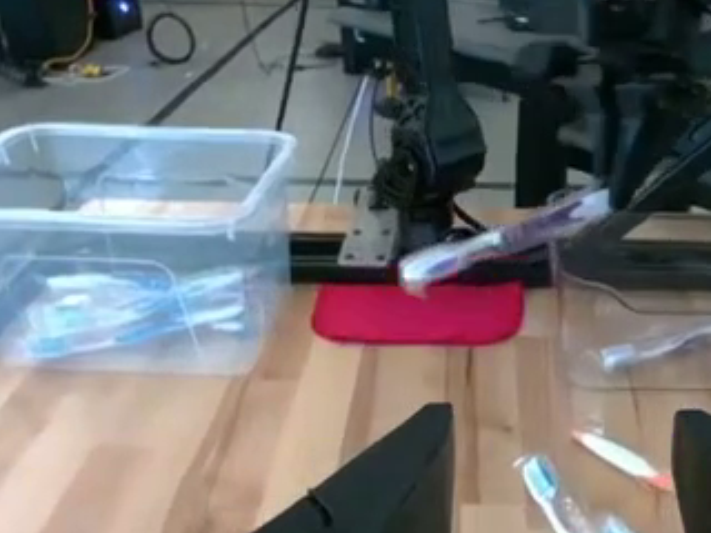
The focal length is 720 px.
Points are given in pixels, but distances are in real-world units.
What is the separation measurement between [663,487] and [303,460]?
0.253m

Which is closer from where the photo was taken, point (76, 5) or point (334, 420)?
point (334, 420)

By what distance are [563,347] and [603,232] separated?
0.132 meters

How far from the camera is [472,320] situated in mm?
648

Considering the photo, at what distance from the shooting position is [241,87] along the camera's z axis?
3.979 m

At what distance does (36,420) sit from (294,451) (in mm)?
198

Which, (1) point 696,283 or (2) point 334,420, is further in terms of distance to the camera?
(1) point 696,283

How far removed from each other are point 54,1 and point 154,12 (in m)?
1.020

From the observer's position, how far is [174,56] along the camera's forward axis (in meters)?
4.533

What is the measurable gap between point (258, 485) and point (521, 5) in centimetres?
81.9

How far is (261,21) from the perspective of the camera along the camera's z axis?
5.036 m

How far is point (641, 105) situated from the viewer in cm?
40.2

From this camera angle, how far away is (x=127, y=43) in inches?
189.92

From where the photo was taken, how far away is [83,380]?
24.36 inches

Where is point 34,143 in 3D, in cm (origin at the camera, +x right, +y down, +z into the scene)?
(-27.2, -10.5, 69.9)

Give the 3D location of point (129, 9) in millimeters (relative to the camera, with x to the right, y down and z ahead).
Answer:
(-1331, -1557, 4835)

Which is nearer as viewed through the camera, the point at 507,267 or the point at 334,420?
the point at 334,420

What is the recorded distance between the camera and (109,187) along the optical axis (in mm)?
712

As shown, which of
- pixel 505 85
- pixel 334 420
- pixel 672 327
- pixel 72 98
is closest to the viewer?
pixel 334 420

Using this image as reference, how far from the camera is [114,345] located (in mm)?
624

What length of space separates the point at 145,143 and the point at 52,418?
249 millimetres

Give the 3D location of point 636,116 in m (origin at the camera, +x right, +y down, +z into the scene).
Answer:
(0.166, -0.089, 0.408)

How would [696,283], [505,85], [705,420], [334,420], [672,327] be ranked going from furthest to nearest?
1. [505,85]
2. [696,283]
3. [672,327]
4. [334,420]
5. [705,420]
